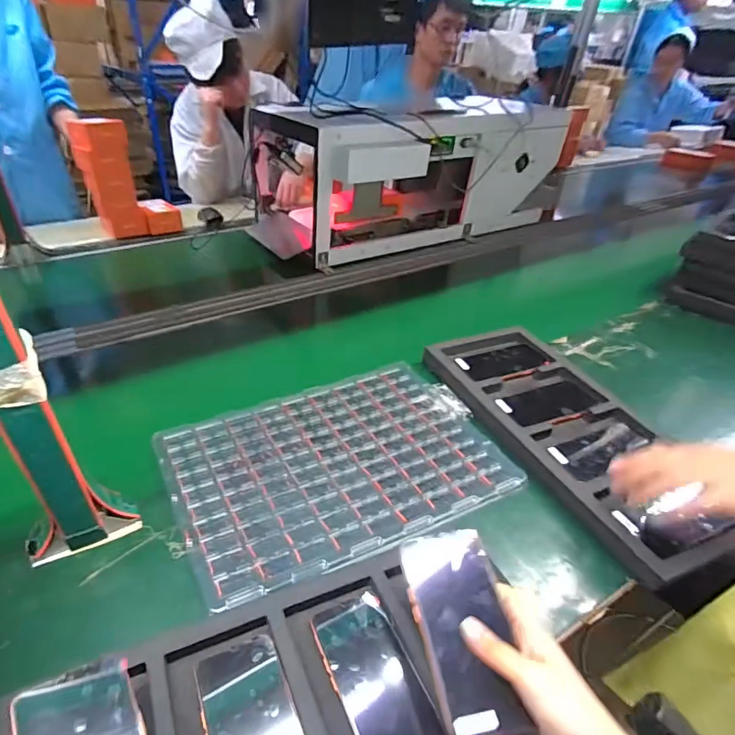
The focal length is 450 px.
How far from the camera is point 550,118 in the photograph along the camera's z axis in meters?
1.44

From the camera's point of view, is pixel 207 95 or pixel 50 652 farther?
pixel 207 95

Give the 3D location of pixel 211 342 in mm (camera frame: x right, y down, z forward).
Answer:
(-563, -84, 1561)

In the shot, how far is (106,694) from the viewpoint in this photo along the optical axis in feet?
0.96

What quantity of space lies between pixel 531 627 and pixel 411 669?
0.387 ft

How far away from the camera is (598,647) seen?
132.1 cm

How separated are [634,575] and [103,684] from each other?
22.18 inches

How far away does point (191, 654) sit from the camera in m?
0.38

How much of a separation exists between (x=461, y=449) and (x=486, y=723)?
37.9 cm

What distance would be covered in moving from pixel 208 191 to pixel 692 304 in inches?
59.38

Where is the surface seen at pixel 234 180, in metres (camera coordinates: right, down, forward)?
(-0.532, -0.714, 1.788)

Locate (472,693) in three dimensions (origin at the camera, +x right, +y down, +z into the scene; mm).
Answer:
(85, 268, 354)

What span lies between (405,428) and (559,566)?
27.2 cm

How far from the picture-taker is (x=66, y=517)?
44.2 centimetres

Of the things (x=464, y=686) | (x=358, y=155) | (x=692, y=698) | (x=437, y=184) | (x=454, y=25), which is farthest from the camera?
(x=454, y=25)

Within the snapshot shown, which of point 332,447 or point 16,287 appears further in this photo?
point 16,287

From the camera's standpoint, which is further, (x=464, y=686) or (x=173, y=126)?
(x=173, y=126)

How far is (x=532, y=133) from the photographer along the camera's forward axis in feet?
4.83

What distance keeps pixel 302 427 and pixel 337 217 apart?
76.4 cm

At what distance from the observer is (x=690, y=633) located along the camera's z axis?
792mm

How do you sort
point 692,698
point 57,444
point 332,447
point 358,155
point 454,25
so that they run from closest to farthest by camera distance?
point 57,444
point 332,447
point 692,698
point 358,155
point 454,25

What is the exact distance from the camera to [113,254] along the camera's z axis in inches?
48.73

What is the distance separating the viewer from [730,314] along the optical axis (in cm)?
120.1
